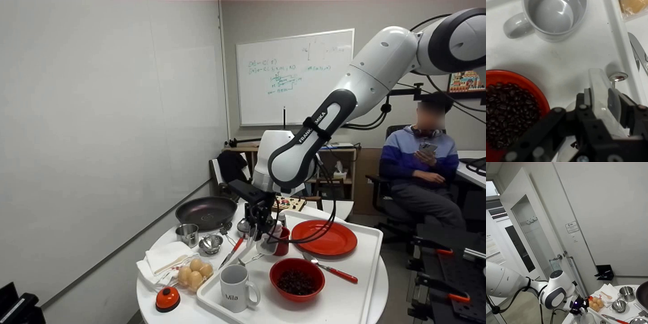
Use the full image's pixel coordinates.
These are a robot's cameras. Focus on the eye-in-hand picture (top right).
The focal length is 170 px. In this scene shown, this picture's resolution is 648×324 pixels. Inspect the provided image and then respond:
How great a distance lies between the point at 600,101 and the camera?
14.1cm

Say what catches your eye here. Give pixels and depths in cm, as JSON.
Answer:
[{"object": "metal utensil", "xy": [618, 77], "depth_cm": 30.9}, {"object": "translucent white handle", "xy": [597, 77], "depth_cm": 17.0}]

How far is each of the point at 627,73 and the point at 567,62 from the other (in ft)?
0.384

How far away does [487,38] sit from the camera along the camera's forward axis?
290 mm

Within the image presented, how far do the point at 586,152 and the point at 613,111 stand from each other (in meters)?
0.061

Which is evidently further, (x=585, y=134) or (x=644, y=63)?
(x=644, y=63)

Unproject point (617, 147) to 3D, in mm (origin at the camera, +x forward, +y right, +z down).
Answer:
(79, 25, 32)

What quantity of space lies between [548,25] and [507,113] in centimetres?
16.9

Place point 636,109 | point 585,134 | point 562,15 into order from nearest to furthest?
point 585,134, point 636,109, point 562,15

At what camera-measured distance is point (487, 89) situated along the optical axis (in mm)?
285

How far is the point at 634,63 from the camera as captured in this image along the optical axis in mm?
295

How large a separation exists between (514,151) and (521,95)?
0.198 meters

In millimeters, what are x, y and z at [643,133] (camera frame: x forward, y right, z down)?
(97, 45, 31)

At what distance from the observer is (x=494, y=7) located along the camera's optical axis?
0.279 meters

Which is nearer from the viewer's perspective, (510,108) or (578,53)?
(510,108)

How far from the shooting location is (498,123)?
0.283 metres

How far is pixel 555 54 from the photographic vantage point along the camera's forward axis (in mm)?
307

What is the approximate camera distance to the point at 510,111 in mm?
282
